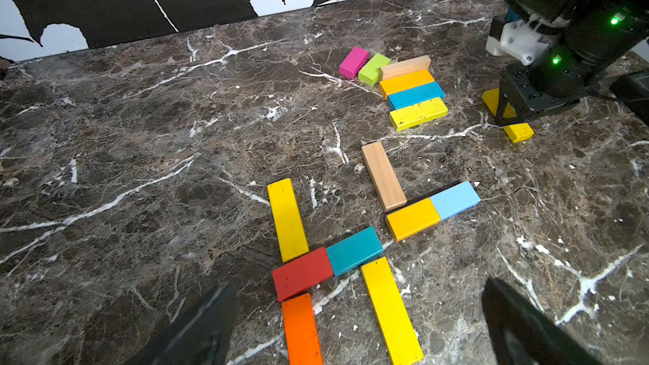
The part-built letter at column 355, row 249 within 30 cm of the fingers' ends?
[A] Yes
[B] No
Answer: [A] Yes
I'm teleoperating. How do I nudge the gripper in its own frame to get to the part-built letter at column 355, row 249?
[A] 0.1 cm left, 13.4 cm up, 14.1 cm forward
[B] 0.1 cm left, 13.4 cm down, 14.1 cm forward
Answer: [B] 0.1 cm left, 13.4 cm down, 14.1 cm forward
